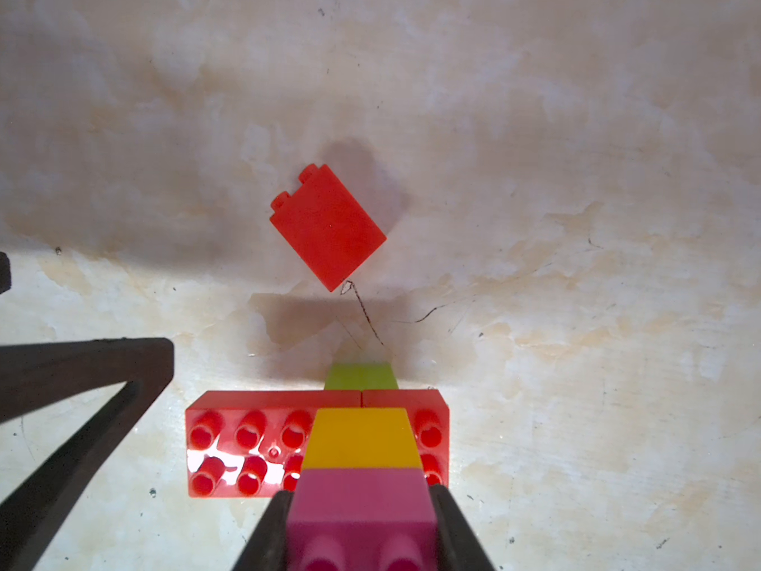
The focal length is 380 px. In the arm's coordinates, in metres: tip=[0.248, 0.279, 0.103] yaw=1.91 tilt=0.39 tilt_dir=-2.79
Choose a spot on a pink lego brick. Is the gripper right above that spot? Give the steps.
Pink lego brick: pixel (362, 548)
Spot straight below the gripper: (365, 511)
Gap right in the picture ≈ -0.001 m
Gap up in the picture ≈ 0.003 m
Picture right, in the arm's axes = (cos(yaw), sin(yaw)) = (cos(1.91), sin(1.91)) = (-0.333, 0.943)
Picture up, in the arm's axes = (-sin(yaw), cos(yaw)) = (-0.943, -0.333)
Move = gap right · picture right + gap up · picture up = -0.001 · (-0.333, 0.943) + 0.003 · (-0.943, -0.333) = (-0.002, -0.002) m
Goal = tip + move = (0.248, 0.279) + (-0.002, -0.002) = (0.246, 0.277) m
Length of the move = √((-0.002)² + (-0.002)²) = 0.003 m
Lined up (within 0.02 m)? 0.003 < 0.02, so yes
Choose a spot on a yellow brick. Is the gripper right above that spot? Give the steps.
Yellow brick: pixel (362, 439)
Spot straight below the gripper: (365, 511)
Gap right in the picture ≈ -0.001 m
Gap up in the picture ≈ 0.011 m
Picture right, in the arm's axes = (cos(yaw), sin(yaw)) = (cos(1.91), sin(1.91)) = (-0.333, 0.943)
Picture up, in the arm's axes = (-sin(yaw), cos(yaw)) = (-0.943, -0.333)
Move = gap right · picture right + gap up · picture up = -0.001 · (-0.333, 0.943) + 0.011 · (-0.943, -0.333) = (-0.010, -0.005) m
Goal = tip + move = (0.248, 0.279) + (-0.010, -0.005) = (0.238, 0.274) m
Length of the move = √((-0.010)² + (-0.005)²) = 0.011 m
Lined up (within 0.02 m)? 0.011 < 0.02, so yes
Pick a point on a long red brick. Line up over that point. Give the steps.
Long red brick: pixel (245, 445)
Spot straight below the gripper: (365, 511)
Gap right in the picture ≈ -0.043 m
Gap up in the picture ≈ -0.002 m
Picture right, in the arm's axes = (cos(yaw), sin(yaw)) = (cos(1.91), sin(1.91)) = (-0.333, 0.943)
Picture up, in the arm's axes = (-sin(yaw), cos(yaw)) = (-0.943, -0.333)
Move = gap right · picture right + gap up · picture up = -0.043 · (-0.333, 0.943) + (-0.002) · (-0.943, -0.333) = (0.016, -0.040) m
Goal = tip + move = (0.248, 0.279) + (0.016, -0.040) = (0.264, 0.239) m
Length of the move = √(0.016² + (-0.040)²) = 0.043 m
Lined up before the move (within 0.02 m)? 0.043 ≥ 0.02, so no
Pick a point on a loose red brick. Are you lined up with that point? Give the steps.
Loose red brick: pixel (327, 235)
Spot straight below the gripper: (365, 511)
Gap right in the picture ≈ -0.017 m
Gap up in the picture ≈ 0.070 m
Picture right, in the arm's axes = (cos(yaw), sin(yaw)) = (cos(1.91), sin(1.91)) = (-0.333, 0.943)
Picture up, in the arm's axes = (-sin(yaw), cos(yaw)) = (-0.943, -0.333)
Move = gap right · picture right + gap up · picture up = -0.017 · (-0.333, 0.943) + 0.070 · (-0.943, -0.333) = (-0.060, -0.039) m
Goal = tip + move = (0.248, 0.279) + (-0.060, -0.039) = (0.188, 0.240) m
Length of the move = √((-0.060)² + (-0.039)²) = 0.072 m
Lined up (within 0.02 m)? 0.072 ≥ 0.02, so no
